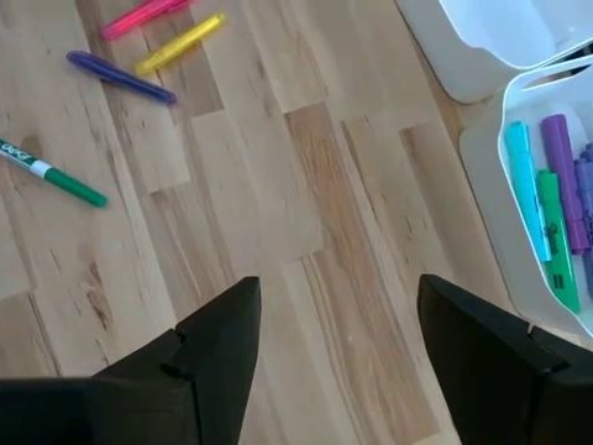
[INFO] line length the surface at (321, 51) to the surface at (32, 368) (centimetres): 34
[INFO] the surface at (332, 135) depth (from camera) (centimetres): 34
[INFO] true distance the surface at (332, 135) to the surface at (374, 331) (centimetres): 17
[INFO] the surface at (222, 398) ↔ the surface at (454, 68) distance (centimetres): 33
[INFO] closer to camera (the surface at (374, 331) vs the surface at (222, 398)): surface at (222, 398)
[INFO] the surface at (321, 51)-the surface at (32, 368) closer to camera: surface at (32, 368)
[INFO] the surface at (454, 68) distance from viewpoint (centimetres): 32
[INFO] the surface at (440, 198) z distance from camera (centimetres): 34
